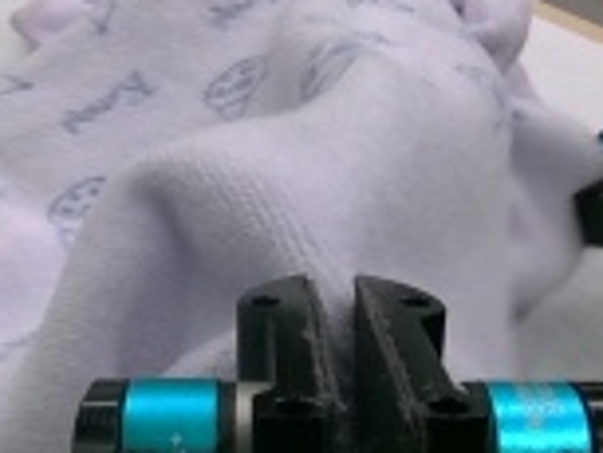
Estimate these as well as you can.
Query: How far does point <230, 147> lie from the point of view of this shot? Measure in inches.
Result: ~5.2 in.
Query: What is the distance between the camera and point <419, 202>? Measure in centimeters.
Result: ~16.1 cm.
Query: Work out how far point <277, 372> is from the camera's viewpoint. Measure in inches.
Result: ~3.4 in.
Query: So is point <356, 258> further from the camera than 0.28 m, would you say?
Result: Nope.
